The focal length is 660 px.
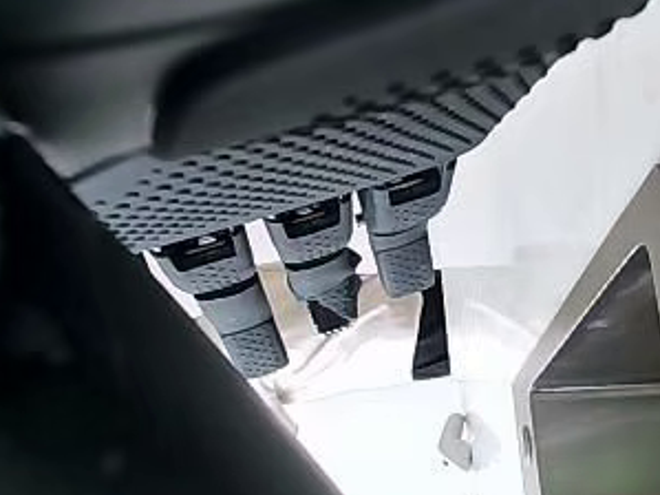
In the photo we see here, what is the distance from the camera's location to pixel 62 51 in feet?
0.220

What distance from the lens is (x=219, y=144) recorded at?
8.7cm

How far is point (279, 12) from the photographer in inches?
2.73

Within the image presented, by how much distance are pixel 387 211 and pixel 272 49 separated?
0.282 feet

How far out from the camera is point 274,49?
73mm

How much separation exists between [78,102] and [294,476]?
0.146 feet

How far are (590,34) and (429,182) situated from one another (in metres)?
0.067

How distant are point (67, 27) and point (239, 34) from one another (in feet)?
0.050

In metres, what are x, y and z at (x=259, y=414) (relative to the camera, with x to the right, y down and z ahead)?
(-0.008, 0.018, 0.072)

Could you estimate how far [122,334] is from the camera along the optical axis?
0.065 m

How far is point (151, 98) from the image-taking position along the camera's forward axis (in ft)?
0.246

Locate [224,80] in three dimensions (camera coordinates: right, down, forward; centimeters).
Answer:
(-1.1, -1.7, 7.5)

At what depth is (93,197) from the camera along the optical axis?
0.090 meters

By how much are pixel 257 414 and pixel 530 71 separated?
55 millimetres

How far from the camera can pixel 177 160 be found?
0.087m

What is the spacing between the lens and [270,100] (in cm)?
8.0

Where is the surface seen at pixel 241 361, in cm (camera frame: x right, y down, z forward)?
(-2.4, 3.1, 18.2)
